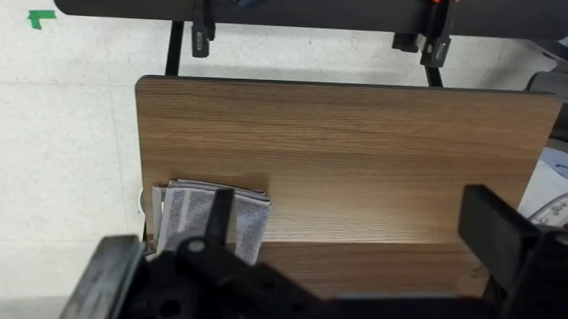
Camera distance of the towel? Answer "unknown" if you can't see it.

26 inches

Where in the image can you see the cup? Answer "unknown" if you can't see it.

unknown

